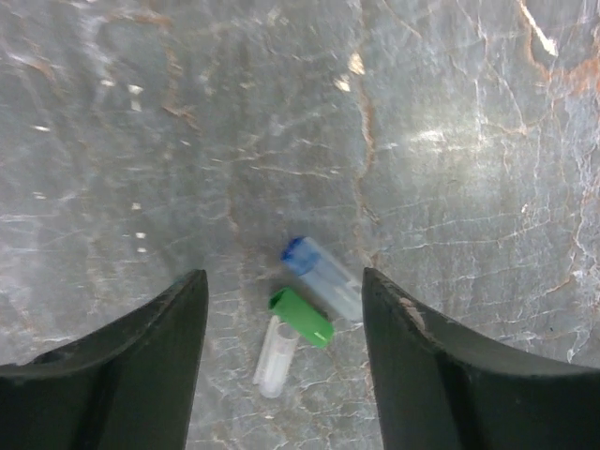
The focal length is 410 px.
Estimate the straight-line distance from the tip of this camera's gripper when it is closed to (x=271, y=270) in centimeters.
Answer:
2.7

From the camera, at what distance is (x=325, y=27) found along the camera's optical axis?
0.131 meters

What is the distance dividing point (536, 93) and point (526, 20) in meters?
0.023

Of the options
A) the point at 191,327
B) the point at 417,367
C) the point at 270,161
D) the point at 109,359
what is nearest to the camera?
the point at 109,359

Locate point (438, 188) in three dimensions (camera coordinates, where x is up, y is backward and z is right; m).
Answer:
(0.013, -0.153, 0.052)

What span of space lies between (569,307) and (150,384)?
6.62 inches

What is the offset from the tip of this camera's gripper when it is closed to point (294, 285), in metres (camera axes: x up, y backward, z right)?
(-0.007, -0.028, 0.004)

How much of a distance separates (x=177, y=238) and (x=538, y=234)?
145mm

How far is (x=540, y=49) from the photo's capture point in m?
0.129

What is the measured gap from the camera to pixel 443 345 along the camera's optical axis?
0.267 feet

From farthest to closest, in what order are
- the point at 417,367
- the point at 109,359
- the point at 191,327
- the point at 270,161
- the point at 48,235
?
1. the point at 48,235
2. the point at 270,161
3. the point at 191,327
4. the point at 417,367
5. the point at 109,359

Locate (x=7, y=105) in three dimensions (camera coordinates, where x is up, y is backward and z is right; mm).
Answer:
(45, -150, -112)

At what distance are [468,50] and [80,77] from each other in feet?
0.439

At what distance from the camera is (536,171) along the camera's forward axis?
147 mm

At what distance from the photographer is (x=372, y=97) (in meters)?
0.139

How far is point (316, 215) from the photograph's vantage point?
0.161m

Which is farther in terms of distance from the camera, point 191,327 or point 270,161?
point 270,161

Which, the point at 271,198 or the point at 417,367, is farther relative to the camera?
the point at 271,198

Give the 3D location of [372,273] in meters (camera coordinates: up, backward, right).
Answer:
(-0.018, -0.155, 0.028)

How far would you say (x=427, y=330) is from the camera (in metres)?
0.091

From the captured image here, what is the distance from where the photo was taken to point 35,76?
144mm

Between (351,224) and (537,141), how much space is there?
0.235 ft

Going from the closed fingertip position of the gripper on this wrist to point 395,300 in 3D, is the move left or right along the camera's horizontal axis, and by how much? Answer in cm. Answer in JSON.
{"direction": "right", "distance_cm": 3.3}

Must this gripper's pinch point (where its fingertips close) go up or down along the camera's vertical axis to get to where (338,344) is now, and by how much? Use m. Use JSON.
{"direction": "down", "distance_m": 0.037}

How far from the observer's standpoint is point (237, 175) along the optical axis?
0.156 metres

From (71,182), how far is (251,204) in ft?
0.246

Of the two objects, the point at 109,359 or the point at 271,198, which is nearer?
the point at 109,359
